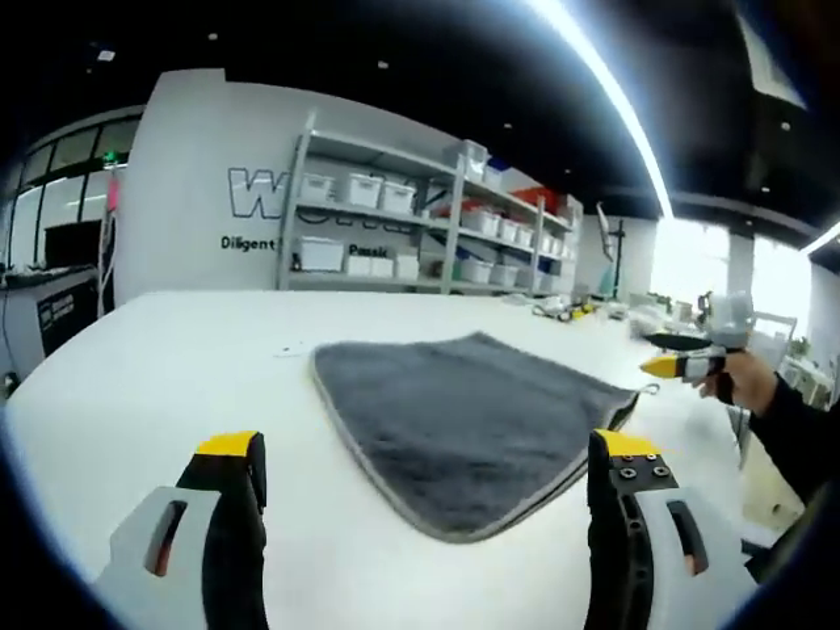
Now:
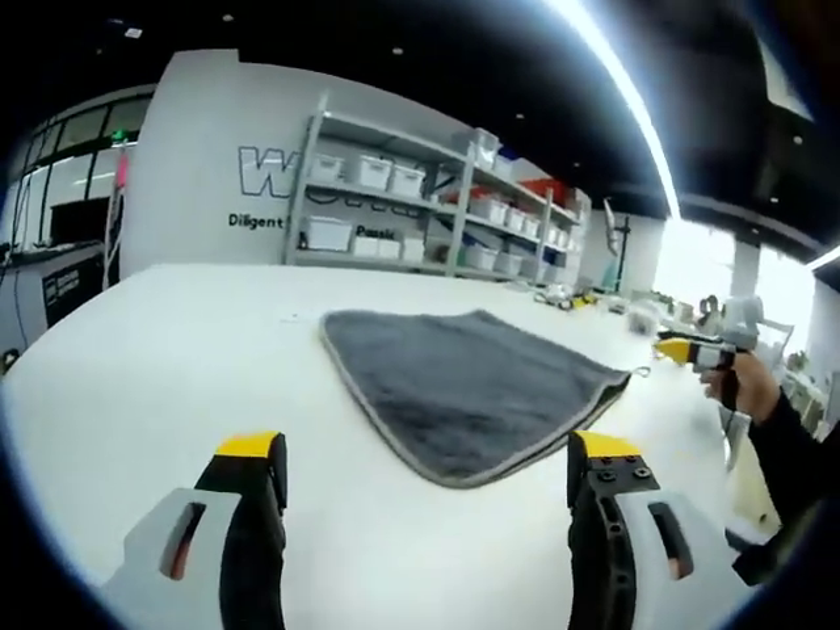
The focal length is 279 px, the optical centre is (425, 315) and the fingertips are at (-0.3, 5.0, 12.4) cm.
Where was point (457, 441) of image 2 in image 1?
[460, 493]
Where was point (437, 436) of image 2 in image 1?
[438, 489]
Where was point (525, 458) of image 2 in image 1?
[534, 503]
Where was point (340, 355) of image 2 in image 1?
[331, 395]
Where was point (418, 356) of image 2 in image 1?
[414, 391]
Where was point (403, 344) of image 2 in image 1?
[398, 378]
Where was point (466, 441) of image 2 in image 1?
[470, 494]
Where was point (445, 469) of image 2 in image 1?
[448, 525]
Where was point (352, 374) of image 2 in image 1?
[344, 419]
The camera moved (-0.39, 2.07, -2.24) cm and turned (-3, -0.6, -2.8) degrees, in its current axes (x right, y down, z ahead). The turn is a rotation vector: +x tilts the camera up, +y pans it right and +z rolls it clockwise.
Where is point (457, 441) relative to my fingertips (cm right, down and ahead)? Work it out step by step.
In image 1: (460, 493)
Lens distortion: too large to triangulate
Estimated depth ≈ 18.8 cm
Right of the camera ≈ 2.4 cm
Down from the camera ≈ 9.2 cm
From the fingertips = (right, down, depth) - fingertips = (2.4, 9.2, 18.8) - (-0.3, 5.0, 12.4) = (2.7, 4.2, 6.4) cm
Between the fingers? no
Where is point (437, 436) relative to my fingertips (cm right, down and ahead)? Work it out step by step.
In image 1: (438, 489)
Lens distortion: too large to triangulate
Estimated depth ≈ 19.0 cm
Right of the camera ≈ 0.9 cm
Down from the camera ≈ 8.8 cm
From the fingertips = (right, down, depth) - fingertips = (0.9, 8.8, 19.0) - (-0.3, 5.0, 12.4) = (1.2, 3.8, 6.6) cm
Between the fingers? no
